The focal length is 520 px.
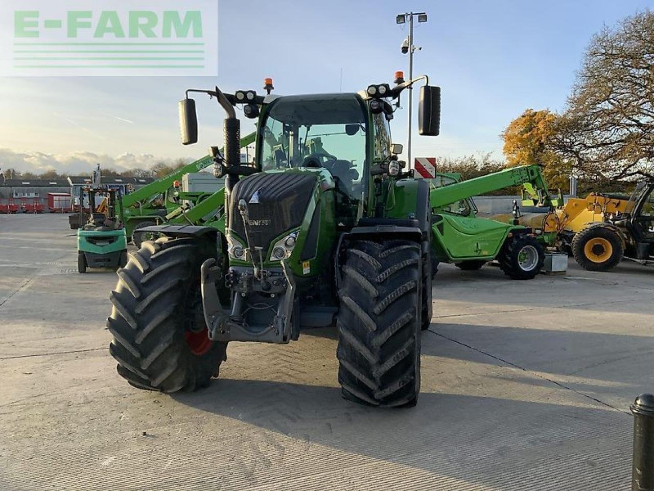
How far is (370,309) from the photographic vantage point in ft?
12.1

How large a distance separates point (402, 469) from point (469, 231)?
310 inches

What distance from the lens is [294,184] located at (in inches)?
159

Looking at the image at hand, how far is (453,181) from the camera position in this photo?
1429cm

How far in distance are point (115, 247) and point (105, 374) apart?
26.1 feet

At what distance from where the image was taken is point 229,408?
402 centimetres

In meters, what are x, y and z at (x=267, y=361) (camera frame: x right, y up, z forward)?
(-0.58, -1.13, 5.12)

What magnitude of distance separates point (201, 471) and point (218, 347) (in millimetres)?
1473

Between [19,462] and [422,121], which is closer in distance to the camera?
[19,462]

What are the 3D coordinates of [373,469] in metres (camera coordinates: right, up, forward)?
(0.28, -1.34, 3.14)

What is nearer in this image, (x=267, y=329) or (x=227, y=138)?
(x=267, y=329)

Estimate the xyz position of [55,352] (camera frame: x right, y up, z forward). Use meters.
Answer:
(-2.84, -1.12, 5.49)

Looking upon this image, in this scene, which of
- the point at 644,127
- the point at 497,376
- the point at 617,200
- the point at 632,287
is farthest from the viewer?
the point at 644,127

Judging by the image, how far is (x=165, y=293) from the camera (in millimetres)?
3951

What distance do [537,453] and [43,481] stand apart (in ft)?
9.87

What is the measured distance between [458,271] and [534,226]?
2623 millimetres

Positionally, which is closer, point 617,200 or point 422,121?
point 422,121

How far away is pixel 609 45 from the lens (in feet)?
75.9

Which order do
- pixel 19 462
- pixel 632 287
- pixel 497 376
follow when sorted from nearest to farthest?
pixel 19 462, pixel 497 376, pixel 632 287

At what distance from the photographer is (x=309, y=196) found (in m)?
4.07

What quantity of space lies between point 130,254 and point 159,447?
168cm

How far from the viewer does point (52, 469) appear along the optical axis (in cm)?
314

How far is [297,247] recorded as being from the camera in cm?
396
